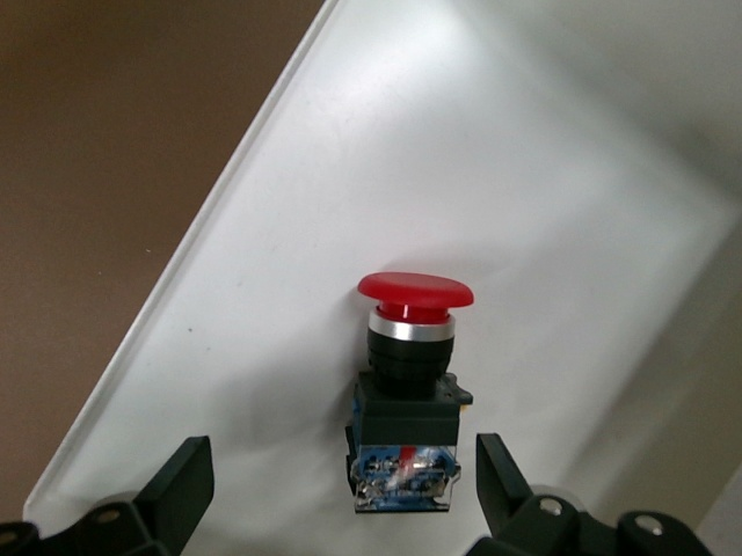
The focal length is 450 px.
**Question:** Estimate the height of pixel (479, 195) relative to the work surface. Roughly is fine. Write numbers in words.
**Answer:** fifteen centimetres

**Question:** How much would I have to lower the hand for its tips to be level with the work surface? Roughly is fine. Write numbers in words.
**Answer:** sixteen centimetres

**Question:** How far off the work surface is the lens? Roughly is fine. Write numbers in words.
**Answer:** thirty-two centimetres

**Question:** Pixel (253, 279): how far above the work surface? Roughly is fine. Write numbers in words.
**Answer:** fifteen centimetres

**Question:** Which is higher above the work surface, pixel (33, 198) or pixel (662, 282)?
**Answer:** pixel (662, 282)

